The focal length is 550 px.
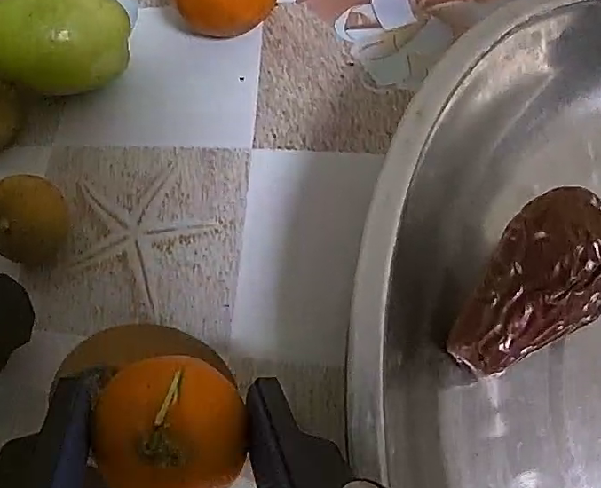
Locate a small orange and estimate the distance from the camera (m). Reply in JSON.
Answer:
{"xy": [170, 439], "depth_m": 0.101}

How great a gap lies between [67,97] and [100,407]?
0.12 m

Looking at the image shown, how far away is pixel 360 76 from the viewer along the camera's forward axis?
171mm

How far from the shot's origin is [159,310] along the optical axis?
145mm

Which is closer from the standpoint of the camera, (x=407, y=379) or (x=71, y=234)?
(x=407, y=379)

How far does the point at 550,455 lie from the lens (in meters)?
0.13

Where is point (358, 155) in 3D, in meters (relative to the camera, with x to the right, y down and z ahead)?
(0.018, -0.026, 0.160)

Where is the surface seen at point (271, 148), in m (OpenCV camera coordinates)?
(-0.008, -0.028, 0.162)

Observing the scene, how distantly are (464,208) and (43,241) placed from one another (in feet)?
0.38

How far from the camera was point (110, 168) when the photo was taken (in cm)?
16.1

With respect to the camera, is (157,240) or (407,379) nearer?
(407,379)

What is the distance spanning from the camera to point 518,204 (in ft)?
0.49

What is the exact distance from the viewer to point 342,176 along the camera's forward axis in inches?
6.22

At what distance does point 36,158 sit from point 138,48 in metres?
0.05

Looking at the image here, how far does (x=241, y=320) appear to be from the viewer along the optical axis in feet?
0.47

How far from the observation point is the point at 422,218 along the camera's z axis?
12.8 centimetres

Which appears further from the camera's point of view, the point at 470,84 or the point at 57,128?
the point at 57,128

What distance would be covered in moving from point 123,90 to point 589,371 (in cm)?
17.0
